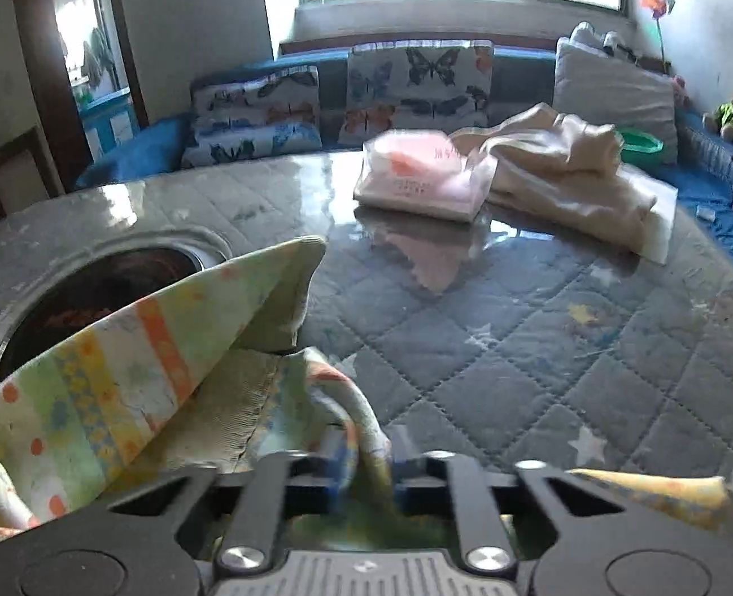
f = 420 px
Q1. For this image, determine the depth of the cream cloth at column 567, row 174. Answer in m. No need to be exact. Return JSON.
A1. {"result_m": 0.39}

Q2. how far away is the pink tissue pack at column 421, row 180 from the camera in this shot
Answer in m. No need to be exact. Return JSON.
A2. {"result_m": 0.37}

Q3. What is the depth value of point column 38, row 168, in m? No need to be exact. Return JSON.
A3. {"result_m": 2.22}

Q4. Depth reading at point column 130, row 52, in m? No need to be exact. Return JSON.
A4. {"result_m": 1.77}

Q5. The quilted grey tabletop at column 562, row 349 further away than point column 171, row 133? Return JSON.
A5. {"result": false}

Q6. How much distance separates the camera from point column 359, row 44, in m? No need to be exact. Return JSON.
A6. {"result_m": 1.93}

